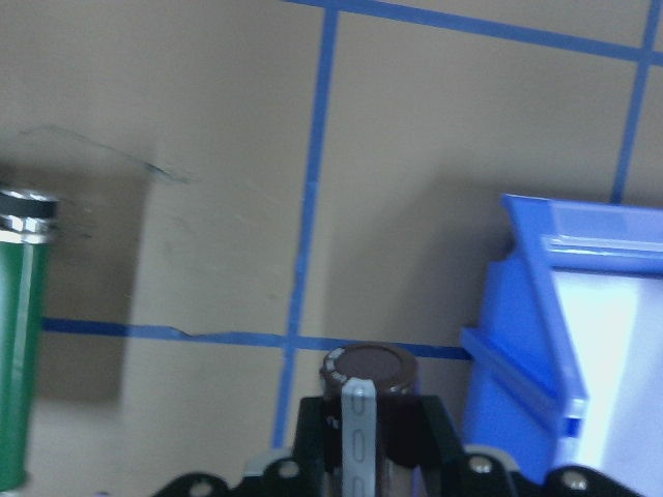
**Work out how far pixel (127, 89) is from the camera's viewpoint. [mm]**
314 mm

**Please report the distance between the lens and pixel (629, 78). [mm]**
358 mm

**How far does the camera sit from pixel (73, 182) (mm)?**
319 mm

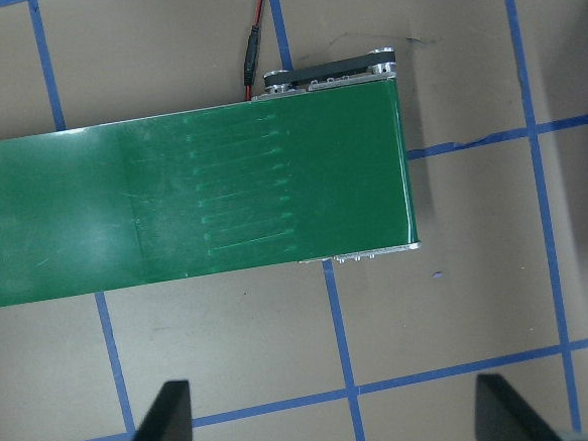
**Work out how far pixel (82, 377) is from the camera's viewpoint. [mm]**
512 mm

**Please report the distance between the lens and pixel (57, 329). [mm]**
506 mm

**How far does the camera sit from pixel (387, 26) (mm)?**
476 mm

